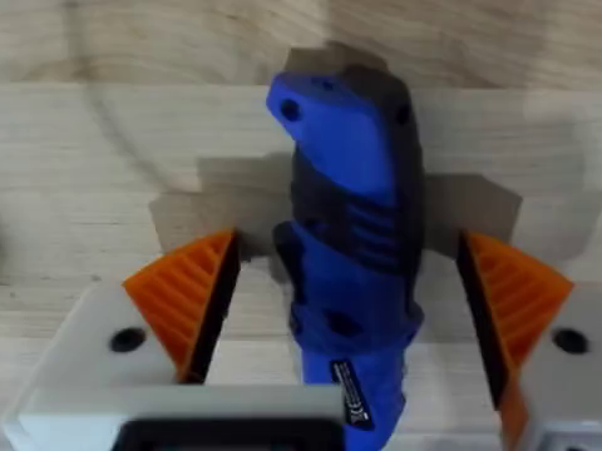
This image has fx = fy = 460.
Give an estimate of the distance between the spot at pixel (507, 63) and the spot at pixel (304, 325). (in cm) roughly 12.3 centimeters
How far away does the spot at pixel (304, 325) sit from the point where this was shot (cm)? roughly 18.5 centimeters
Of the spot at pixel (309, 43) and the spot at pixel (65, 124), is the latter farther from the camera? yes
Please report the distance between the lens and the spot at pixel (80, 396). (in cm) roughly 12.5 centimeters
